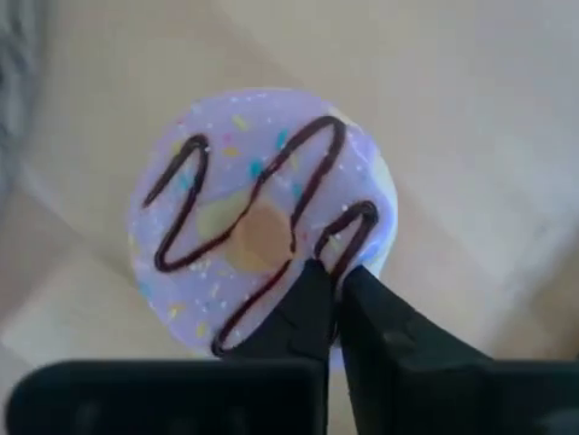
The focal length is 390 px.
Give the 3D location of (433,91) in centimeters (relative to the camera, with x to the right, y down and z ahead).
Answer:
(6.0, -5.2, 16.0)

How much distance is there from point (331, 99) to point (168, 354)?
0.119 metres

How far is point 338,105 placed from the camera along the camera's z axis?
0.156m

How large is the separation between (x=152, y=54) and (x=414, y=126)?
0.105 meters

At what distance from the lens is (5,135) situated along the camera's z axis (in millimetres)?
138

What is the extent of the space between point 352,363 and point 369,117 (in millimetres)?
101

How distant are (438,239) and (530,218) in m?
0.045

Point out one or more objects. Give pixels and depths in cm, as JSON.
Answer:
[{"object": "purple donut", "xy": [261, 218], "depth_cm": 11.7}]

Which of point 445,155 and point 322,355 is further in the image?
point 445,155

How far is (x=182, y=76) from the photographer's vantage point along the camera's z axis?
148mm

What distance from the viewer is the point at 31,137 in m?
0.141

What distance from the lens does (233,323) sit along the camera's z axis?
116 millimetres

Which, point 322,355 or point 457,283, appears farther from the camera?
point 457,283

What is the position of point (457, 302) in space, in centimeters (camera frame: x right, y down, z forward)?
(7.3, 3.7, 17.0)

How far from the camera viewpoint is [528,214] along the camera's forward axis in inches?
6.72

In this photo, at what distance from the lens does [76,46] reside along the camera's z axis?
5.58 inches

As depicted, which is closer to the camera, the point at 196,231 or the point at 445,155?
the point at 196,231

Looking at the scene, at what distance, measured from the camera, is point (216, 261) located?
12.0cm
